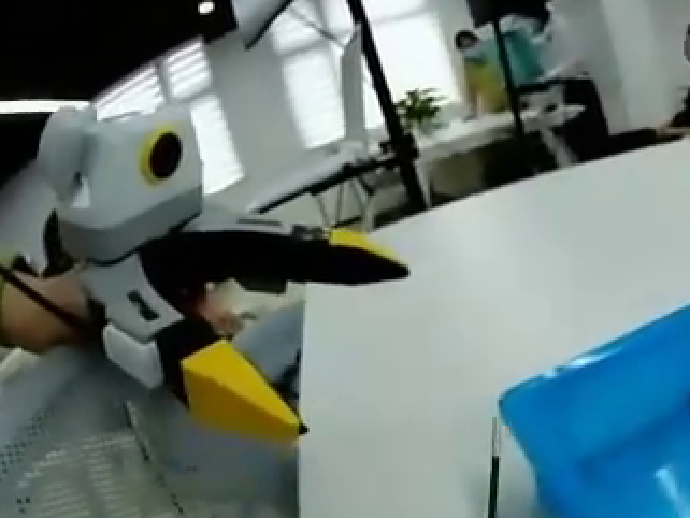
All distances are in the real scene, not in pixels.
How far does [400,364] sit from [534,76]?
5.504 feet

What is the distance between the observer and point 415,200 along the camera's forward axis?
99.9 centimetres

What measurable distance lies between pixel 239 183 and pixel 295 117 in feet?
2.674

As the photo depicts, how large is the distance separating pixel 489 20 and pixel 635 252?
5.524 feet

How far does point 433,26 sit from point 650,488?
173.98 inches

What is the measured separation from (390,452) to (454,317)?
0.150m

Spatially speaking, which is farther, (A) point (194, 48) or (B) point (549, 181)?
(A) point (194, 48)

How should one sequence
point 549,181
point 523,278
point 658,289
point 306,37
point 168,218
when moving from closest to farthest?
point 168,218 → point 658,289 → point 523,278 → point 549,181 → point 306,37

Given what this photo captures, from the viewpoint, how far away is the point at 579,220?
18.22 inches

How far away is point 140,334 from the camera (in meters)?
0.142

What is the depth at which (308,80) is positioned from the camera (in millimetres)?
4085

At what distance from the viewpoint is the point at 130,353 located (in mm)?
142

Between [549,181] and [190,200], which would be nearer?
[190,200]

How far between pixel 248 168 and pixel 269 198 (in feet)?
11.976

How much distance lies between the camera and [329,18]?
3.926 metres

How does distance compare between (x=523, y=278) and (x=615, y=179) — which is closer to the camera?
(x=523, y=278)

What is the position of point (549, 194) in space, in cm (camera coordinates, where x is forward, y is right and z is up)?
(59.7, 28.3, 9.9)

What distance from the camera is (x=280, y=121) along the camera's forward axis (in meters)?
4.194

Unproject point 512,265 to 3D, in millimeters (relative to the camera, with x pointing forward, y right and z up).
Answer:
(412, 158, -5)

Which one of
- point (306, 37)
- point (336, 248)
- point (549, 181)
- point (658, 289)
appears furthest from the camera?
point (306, 37)

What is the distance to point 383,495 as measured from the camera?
0.686 ft

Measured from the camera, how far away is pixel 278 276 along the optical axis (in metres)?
0.240

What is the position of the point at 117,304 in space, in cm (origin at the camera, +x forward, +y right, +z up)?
(15.5, -8.7, -1.3)
